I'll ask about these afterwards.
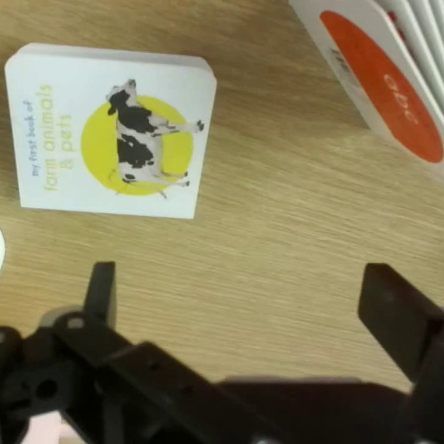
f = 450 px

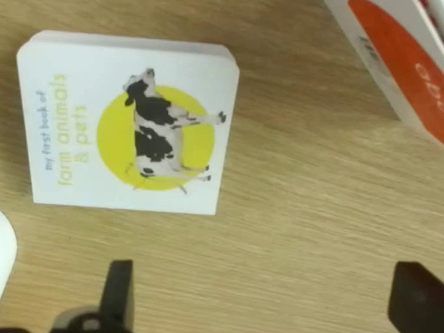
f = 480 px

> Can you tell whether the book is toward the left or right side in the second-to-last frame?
Left.
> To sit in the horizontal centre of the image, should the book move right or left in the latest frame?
Right.
